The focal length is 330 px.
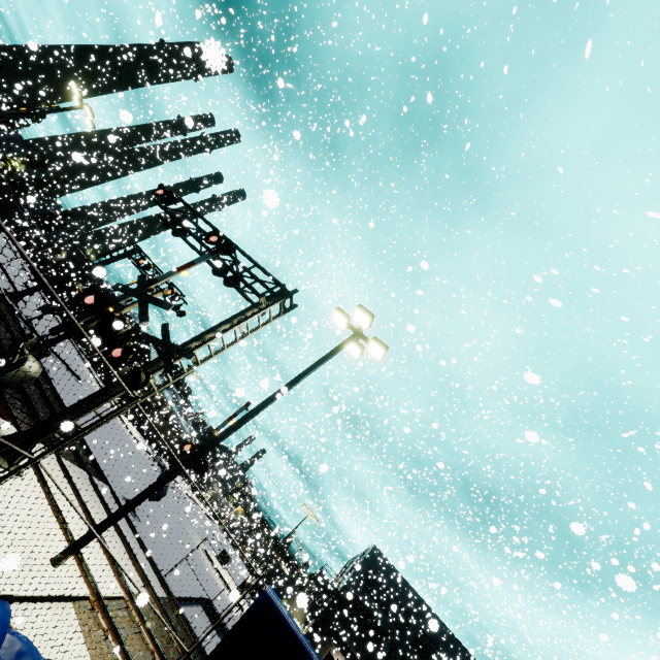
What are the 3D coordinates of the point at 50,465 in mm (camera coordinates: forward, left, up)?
(10273, 8716, -4222)

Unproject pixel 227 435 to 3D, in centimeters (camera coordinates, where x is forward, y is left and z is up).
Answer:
(907, 282, -291)

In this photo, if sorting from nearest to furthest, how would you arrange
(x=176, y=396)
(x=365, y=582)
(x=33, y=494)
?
(x=33, y=494) → (x=365, y=582) → (x=176, y=396)

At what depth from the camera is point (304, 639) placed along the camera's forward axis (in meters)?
6.25

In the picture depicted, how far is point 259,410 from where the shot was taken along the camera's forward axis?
31.4ft

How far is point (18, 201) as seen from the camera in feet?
240

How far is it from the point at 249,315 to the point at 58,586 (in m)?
7.64

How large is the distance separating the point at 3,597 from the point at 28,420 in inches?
347

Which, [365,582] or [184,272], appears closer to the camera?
[184,272]

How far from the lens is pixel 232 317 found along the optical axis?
11086 millimetres

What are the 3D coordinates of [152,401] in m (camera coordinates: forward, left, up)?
(59.31, 31.97, -12.88)

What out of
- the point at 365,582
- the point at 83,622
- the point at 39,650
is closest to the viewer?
the point at 39,650

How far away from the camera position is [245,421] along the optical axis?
9359 millimetres

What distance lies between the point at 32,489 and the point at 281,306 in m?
8.27

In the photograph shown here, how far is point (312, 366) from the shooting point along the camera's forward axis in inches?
421

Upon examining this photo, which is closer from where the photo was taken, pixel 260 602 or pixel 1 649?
pixel 1 649

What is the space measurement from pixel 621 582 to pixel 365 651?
46.9 metres

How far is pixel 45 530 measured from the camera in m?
7.61

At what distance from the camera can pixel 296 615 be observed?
44.2m

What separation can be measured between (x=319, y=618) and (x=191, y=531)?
18.2 meters

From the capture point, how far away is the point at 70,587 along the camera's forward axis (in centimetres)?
705

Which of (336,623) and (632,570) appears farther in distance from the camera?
(336,623)

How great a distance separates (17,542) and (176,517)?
28807mm
